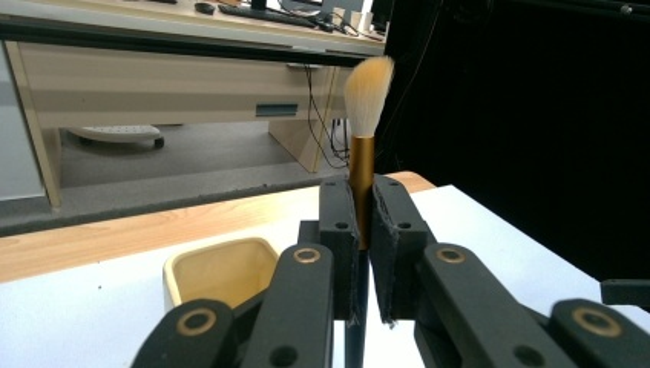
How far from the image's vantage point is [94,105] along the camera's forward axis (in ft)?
3.75

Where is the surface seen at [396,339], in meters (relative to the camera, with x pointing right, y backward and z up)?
(0.071, -0.334, -0.156)

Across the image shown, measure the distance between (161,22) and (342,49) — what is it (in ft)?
2.43

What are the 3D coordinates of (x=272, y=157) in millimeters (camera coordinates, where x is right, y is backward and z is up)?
(-299, -1872, 153)

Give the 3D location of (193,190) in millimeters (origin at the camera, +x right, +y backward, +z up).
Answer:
(-576, -1457, -28)

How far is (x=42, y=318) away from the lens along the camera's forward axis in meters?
0.28

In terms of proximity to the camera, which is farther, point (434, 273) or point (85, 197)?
point (85, 197)

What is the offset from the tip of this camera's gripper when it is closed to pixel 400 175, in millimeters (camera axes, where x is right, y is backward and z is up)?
(149, -586, 26)

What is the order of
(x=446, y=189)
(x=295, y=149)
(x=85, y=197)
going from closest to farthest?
(x=446, y=189) → (x=85, y=197) → (x=295, y=149)

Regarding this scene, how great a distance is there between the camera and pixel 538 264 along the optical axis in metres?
0.49

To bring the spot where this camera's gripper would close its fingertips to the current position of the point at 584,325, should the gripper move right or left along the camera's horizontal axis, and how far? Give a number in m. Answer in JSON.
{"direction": "right", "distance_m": 0.032}

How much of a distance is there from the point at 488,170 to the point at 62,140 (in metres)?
1.97

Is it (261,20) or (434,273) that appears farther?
(261,20)

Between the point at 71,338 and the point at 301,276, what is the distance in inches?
12.44

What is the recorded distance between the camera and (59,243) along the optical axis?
1.241 ft

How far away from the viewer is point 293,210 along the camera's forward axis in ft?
1.70

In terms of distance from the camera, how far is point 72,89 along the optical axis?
3.565ft

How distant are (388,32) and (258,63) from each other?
21.28 inches

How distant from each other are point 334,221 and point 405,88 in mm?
1428

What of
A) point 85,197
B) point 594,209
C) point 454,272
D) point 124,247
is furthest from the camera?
point 85,197

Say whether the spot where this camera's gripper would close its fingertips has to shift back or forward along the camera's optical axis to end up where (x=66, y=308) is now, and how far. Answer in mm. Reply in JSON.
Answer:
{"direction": "forward", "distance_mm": 182}

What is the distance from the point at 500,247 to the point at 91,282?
0.53 meters

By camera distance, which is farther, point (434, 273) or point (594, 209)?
point (594, 209)

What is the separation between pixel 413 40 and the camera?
1.35 metres

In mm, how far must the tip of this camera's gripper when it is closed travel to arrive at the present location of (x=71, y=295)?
328

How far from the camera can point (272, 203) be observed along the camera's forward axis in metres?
0.52

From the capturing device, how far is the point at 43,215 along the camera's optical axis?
1169 mm
